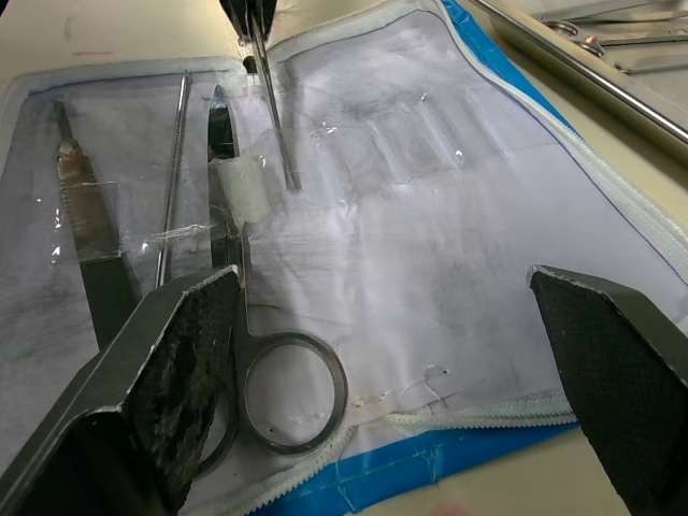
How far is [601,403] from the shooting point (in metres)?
0.07

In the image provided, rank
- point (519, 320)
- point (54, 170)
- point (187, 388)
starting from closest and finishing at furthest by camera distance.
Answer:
point (187, 388), point (519, 320), point (54, 170)

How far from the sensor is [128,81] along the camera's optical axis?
154 millimetres

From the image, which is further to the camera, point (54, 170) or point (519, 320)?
point (54, 170)

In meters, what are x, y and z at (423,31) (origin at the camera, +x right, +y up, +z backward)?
(0.032, 0.091, -0.174)

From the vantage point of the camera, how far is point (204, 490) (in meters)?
0.08

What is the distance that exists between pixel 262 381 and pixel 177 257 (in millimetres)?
40

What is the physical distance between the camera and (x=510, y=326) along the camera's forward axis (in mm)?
95

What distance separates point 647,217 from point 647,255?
0.043 feet

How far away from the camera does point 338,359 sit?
9.1 cm

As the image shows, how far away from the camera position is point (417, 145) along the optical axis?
0.13 meters

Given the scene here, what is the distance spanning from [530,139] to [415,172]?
0.132 ft

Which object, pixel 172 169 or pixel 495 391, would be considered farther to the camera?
pixel 172 169

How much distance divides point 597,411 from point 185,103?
0.15 m

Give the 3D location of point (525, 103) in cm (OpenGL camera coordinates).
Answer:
(6.1, 5.0, -14.3)

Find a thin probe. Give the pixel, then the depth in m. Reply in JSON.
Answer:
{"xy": [173, 183], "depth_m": 0.122}

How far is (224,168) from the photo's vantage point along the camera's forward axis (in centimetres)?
12.5

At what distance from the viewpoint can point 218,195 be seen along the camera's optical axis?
119mm
